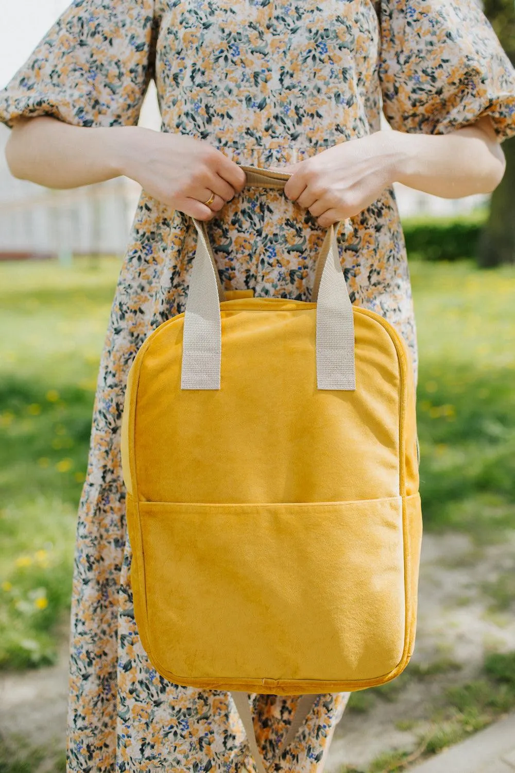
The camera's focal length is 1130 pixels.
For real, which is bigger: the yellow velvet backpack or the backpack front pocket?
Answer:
The yellow velvet backpack, at its longest.
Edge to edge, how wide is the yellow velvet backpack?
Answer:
My estimate is 0.274 meters.
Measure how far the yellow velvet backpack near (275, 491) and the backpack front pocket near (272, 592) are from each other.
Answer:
Roughly 0.095 meters in a straight line.
